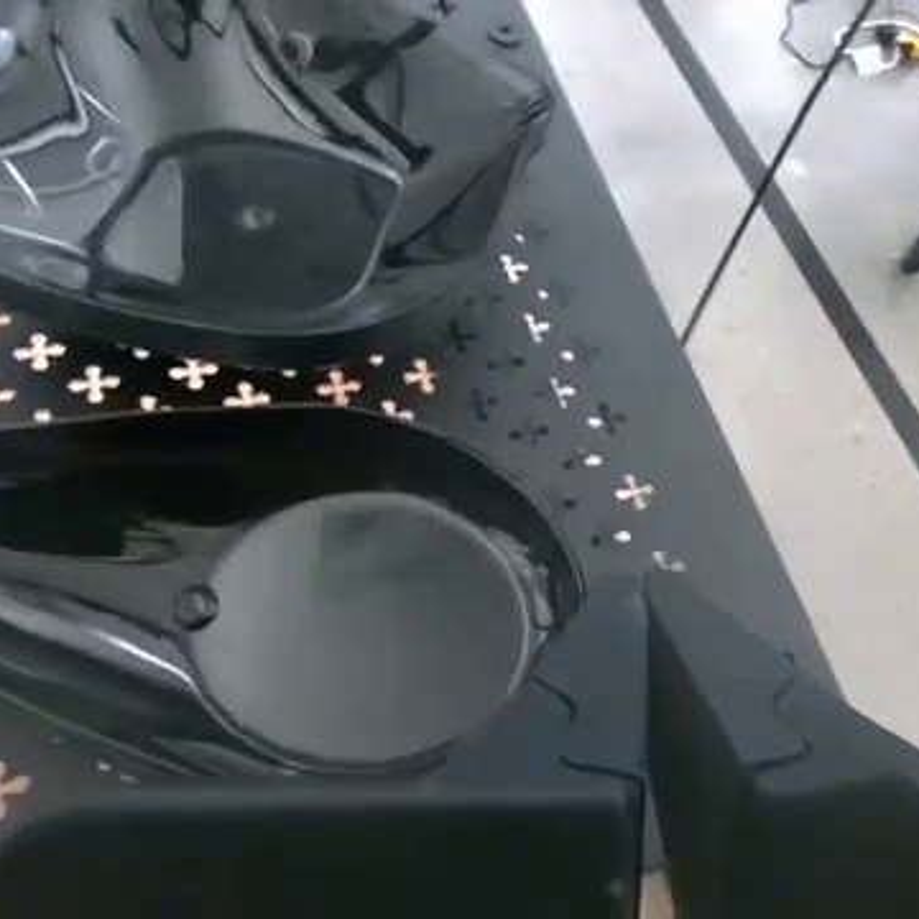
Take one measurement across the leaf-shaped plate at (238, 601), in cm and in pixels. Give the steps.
Physical span ~ 5.6 cm
Opposite edges: (164, 414), (170, 766)
Span in pixels = sqrt((170 - 164)**2 + (766 - 414)**2) = 352 px
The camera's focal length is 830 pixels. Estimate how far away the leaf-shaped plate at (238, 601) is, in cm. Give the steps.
Distance = focal length * physical span / span in pixels = 830 * 5.6 / 352 = 13.2 cm
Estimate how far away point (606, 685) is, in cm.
7.2
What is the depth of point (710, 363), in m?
1.456
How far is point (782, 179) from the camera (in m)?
1.761
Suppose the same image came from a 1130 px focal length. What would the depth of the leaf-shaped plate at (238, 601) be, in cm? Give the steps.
Distance = focal length * physical span / span in pixels = 1130 * 5.6 / 352 = 18.0 cm
